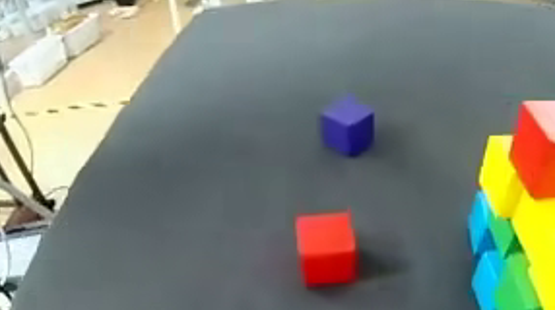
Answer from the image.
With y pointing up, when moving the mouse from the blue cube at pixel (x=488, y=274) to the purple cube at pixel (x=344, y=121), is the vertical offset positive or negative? positive
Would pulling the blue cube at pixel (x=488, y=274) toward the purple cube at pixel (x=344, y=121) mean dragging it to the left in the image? yes
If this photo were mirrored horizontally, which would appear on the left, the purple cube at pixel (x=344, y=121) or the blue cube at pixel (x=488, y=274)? the blue cube
